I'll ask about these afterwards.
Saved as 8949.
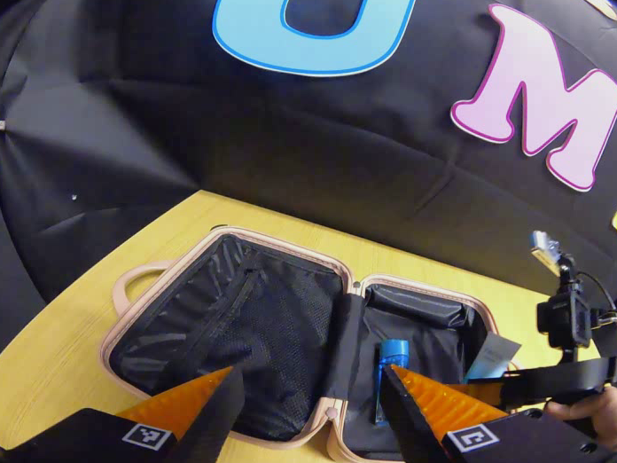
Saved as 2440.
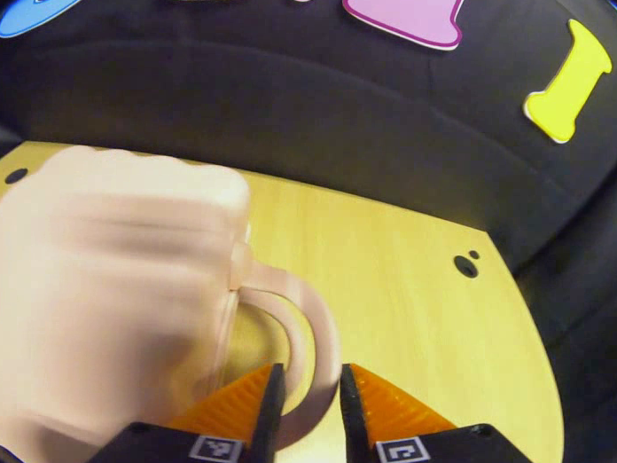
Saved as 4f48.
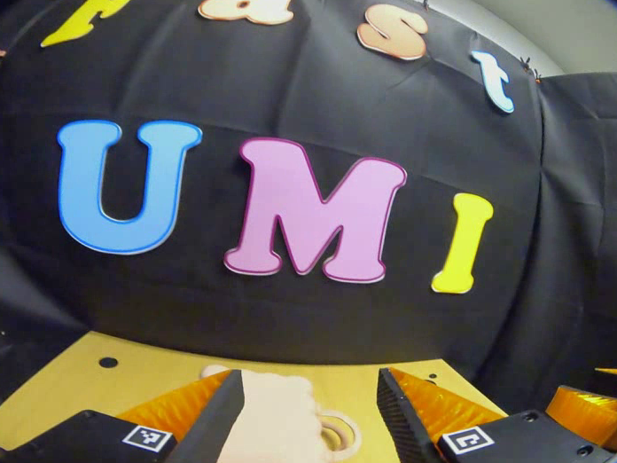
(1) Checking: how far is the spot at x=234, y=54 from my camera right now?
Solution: Roughly 49.3cm
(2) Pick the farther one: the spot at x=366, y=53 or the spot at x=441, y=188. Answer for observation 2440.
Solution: The spot at x=441, y=188
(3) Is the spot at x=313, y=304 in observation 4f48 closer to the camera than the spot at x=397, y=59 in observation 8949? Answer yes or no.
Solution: No
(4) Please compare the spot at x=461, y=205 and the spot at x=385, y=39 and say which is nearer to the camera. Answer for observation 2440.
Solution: The spot at x=385, y=39
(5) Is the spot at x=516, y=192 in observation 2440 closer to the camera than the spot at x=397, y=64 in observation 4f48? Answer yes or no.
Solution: Yes
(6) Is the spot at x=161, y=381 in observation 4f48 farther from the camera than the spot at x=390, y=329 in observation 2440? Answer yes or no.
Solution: Yes
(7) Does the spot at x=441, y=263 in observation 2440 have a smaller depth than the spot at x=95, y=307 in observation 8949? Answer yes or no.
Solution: No
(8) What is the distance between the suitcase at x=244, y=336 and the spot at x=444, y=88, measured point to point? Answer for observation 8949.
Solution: Roughly 47.5cm
